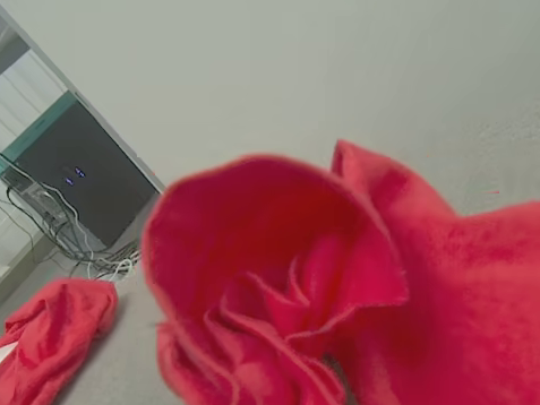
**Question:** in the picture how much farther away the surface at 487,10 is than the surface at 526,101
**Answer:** 12.3 inches.

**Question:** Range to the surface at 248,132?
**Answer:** 38.1 inches.

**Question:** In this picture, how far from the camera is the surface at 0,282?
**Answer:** 115.2 inches.

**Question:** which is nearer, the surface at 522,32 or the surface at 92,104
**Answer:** The surface at 522,32.

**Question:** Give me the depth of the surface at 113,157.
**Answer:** 92.0 inches.

